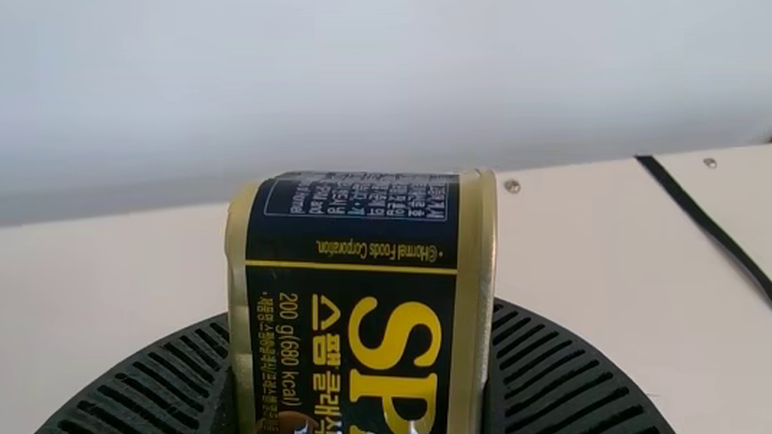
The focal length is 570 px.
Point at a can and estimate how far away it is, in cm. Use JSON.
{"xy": [360, 289], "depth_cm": 9.6}
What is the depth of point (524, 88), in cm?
49.3
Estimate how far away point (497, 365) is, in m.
0.104
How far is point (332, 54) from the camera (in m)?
0.392
